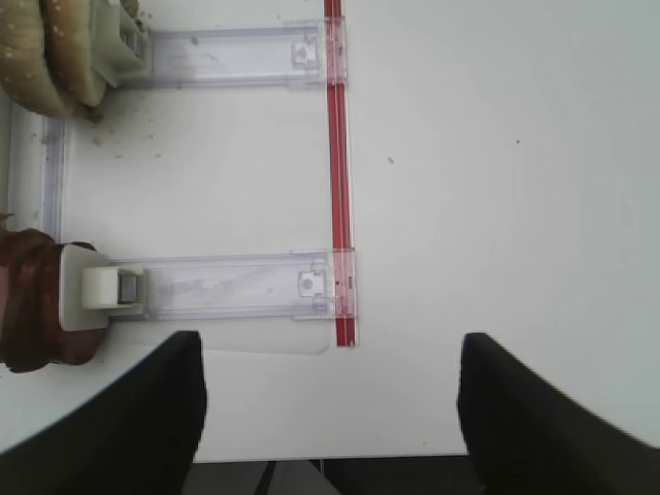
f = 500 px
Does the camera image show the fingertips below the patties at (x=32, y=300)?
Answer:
Yes
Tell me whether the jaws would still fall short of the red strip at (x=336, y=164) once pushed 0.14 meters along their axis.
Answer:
Yes
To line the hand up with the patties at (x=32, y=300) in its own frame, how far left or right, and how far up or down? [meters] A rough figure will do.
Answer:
left by 0.13, down by 0.04
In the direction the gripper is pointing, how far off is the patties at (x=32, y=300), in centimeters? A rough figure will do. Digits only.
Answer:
10
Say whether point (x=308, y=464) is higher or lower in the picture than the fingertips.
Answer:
Lower
